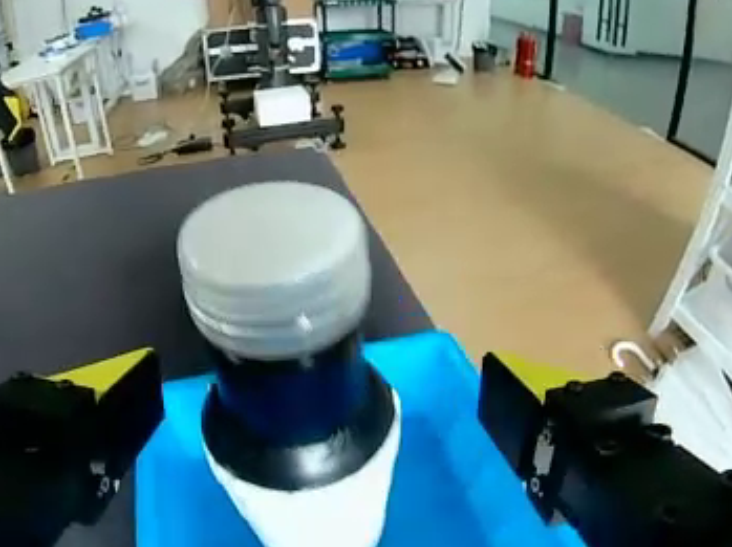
Distance between the spot at (678, 208) and the spot at (292, 78) please
Options: 2.3 meters | 1.4 meters
2.3 meters

Range to the spot at (642, 120)?
Options: 2.9 meters | 1.5 meters | 5.8 meters | 11.5 meters
2.9 meters

Give me the depth of the spot at (380, 84).
Options: 3.5 meters | 1.6 meters
3.5 meters

